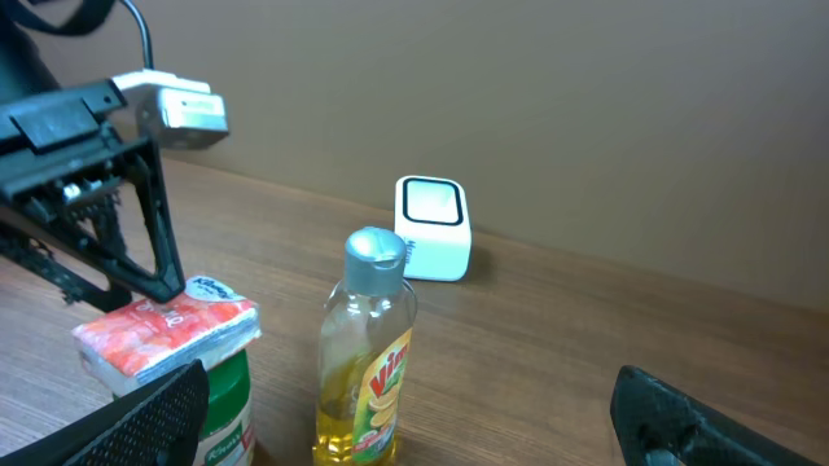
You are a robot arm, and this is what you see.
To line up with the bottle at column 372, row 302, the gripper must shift left.
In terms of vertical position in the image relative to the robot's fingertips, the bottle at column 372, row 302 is further up.
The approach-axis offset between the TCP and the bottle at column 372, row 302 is 4.1 inches.
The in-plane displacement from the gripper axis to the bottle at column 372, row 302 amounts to 0.8 inches left and 1.9 inches down.
